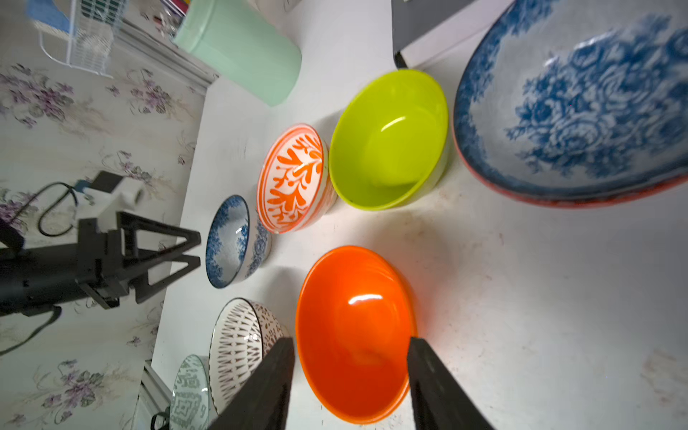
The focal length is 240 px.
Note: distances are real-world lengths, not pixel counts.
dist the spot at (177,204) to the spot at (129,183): 16.8 in
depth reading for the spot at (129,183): 11.8 in
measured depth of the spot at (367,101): 8.9 in
